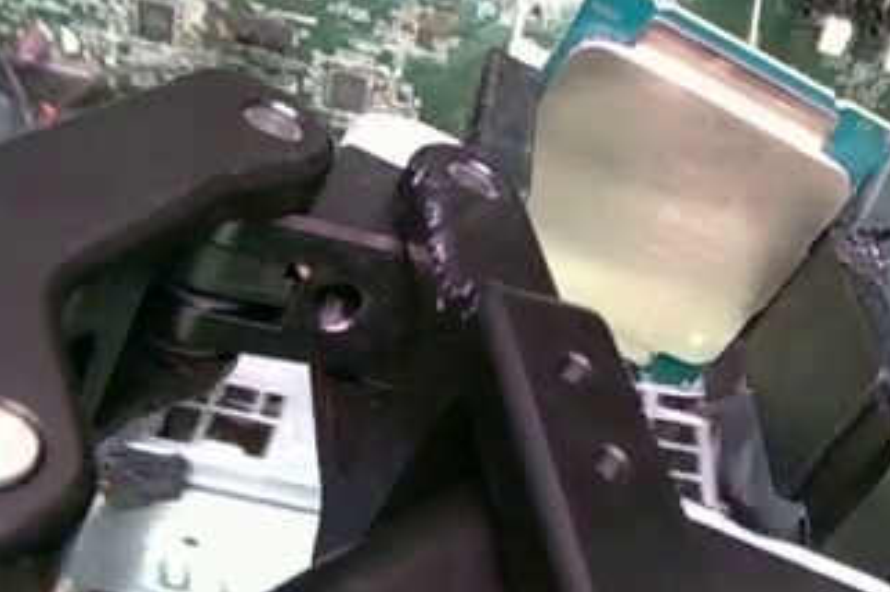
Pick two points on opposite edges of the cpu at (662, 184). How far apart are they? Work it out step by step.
Physical size ≈ 4.0 cm
Edges: (533, 112), (799, 261)
Size in pixels = √((799 − 533)² + (261 − 112)²) = 305 px
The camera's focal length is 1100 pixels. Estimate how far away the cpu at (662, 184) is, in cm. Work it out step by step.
Depth = focal length × physical size / size in pixels = 1100 × 4.0 / 305 = 14.4 cm
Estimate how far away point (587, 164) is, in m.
0.143
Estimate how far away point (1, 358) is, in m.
0.066
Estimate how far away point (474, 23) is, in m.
0.319
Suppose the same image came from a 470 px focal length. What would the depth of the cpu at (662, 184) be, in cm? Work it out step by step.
Depth = focal length × physical size / size in pixels = 470 × 4.0 / 305 = 6.2 cm
